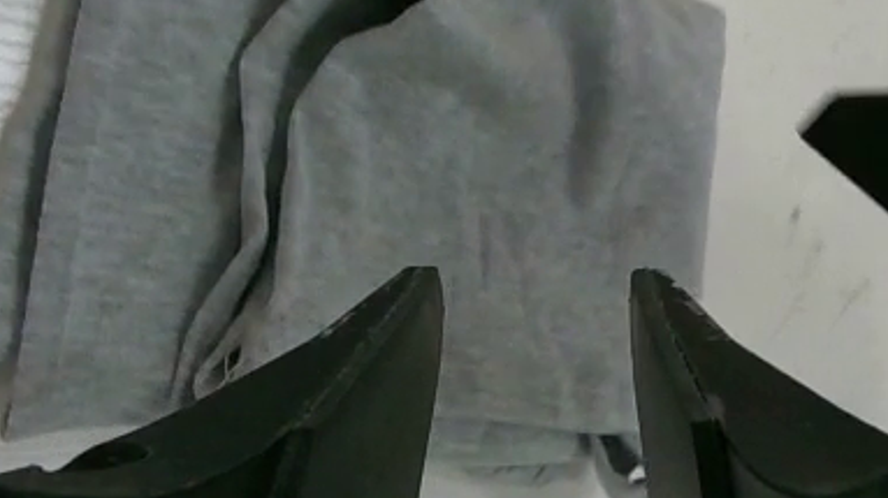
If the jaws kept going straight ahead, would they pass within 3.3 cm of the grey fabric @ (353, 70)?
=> no
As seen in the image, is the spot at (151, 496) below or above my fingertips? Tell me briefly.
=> In the image, the spot at (151, 496) is below the fingertips.
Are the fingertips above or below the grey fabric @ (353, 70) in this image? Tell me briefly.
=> The fingertips appear below the grey fabric @ (353, 70) in the image.
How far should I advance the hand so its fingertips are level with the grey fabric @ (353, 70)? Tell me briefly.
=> Approximately 8.2 cm.
